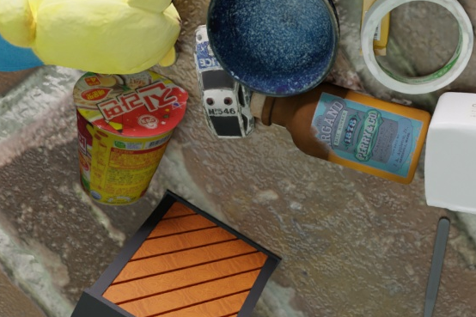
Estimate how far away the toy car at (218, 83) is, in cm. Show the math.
Edges: (205, 25), (228, 138)
True span: about 10.6 cm
Span in the image = sqrt((228 - 205)^2 + (138 - 25)^2) = 115 px
Focal length: about 790 px
Depth = focal length * true span / span in the image = 790 * 10.6 / 115 = 72.8 cm
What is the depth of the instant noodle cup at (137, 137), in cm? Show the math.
Edges: (129, 74), (129, 204)
True span: about 12.4 cm
Span in the image = 204 - 74 = 130 px
Depth = focal length * true span / span in the image = 790 * 12.4 / 130 = 75.4 cm
